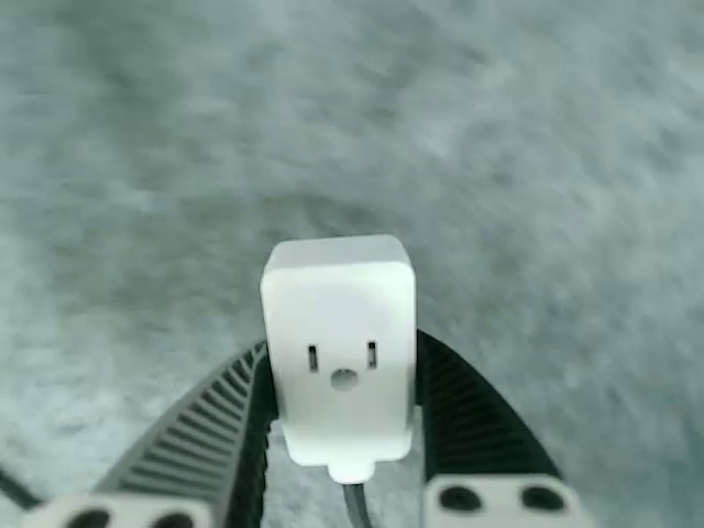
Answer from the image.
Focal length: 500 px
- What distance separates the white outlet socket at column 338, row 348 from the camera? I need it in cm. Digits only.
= 10.6
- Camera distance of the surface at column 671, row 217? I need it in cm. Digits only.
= 11.9
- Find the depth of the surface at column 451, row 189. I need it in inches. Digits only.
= 4.7
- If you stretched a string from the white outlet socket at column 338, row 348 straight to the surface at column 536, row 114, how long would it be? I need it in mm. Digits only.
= 68
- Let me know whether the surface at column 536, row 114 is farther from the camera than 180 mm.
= no
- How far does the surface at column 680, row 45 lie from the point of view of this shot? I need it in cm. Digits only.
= 10.4
